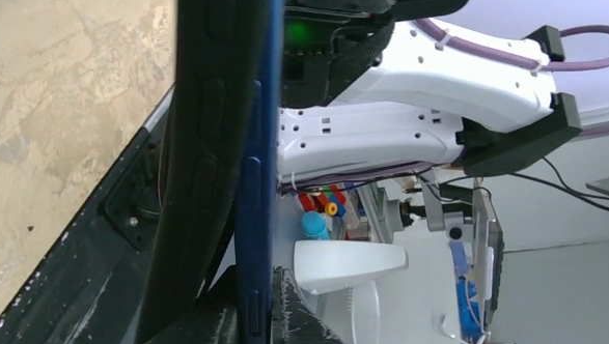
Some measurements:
What's the camera-distance offset of the spot at (396, 226) beyond the spot at (188, 44) in centimeters? No need to be exact. Format: JSON -> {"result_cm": 146}
the spot at (236, 21) further from lens than the spot at (89, 299)
Format: JSON -> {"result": false}
How far do you reckon the spot at (136, 180) is from the spot at (571, 104) in centimeters? No need to be exact. Format: JSON -> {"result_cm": 41}
Say whether the spot at (571, 104) sits closer to the lens than the spot at (2, 339) does. Format: JSON -> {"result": false}
How far is the spot at (136, 180) from where the picture was taken in centimeters? No need to be exact. Format: JSON -> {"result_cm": 48}
